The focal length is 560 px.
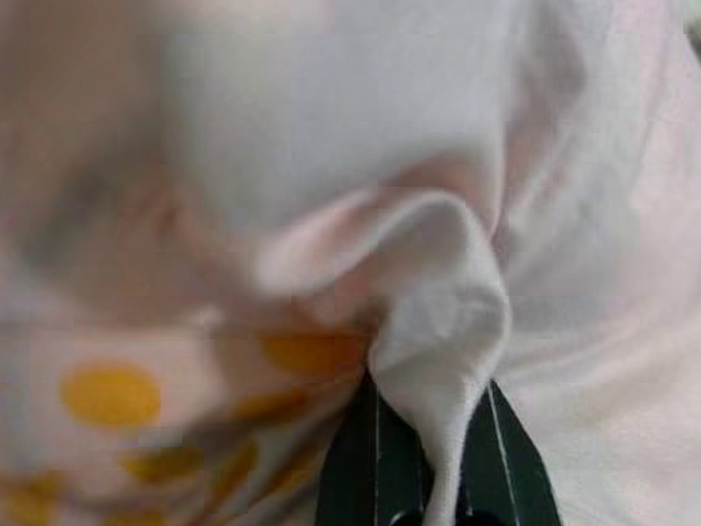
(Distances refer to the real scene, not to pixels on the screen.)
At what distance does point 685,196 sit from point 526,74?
0.06 meters

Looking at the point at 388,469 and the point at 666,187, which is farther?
the point at 666,187

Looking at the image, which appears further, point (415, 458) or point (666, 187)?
point (666, 187)

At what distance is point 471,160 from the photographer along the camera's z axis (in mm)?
70

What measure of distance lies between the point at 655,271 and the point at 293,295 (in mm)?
73

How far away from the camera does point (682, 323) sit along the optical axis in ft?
0.37

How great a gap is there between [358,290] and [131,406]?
0.04 meters

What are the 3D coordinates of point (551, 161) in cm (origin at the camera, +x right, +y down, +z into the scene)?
(3.0, -1.5, 8.2)

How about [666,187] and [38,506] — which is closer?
[38,506]

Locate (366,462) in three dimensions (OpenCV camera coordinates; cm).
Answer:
(0.2, 2.6, 7.2)

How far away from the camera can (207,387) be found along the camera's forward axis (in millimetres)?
85

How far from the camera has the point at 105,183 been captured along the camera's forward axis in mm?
75

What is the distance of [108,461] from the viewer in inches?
3.26

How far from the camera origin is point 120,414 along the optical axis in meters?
0.08

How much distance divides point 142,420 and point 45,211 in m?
0.03

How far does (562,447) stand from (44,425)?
0.09 metres

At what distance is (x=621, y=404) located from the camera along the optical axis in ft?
0.34

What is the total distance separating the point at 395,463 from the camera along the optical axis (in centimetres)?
7.1

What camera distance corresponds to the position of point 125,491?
0.275 ft

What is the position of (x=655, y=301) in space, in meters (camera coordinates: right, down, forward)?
(0.061, 0.008, 0.106)
